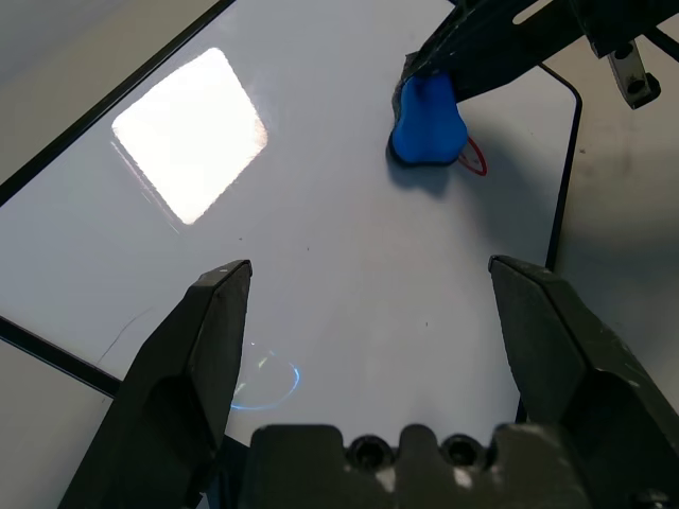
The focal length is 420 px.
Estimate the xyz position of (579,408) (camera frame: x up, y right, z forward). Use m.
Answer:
(-0.029, 0.046, 0.079)

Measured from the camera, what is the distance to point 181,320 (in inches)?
3.45

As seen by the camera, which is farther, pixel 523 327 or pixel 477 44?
pixel 477 44

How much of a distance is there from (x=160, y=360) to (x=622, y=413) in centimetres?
8.3

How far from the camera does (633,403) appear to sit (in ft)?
0.23

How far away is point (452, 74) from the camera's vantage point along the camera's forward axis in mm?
214

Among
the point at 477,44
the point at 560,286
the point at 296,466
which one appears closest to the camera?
the point at 296,466

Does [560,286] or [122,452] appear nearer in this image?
[122,452]

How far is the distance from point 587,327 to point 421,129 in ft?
0.50

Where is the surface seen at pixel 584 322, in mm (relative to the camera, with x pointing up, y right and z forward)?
(-13, 49, 84)

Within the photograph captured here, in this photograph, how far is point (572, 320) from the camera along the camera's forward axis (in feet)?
0.28

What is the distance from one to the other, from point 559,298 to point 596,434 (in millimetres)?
27

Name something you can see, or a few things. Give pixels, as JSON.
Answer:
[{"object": "whiteboard", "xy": [318, 212]}]

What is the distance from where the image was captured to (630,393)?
70mm

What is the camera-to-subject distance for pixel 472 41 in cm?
19.8

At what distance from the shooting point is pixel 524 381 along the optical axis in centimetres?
10.0

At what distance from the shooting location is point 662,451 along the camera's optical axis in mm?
64
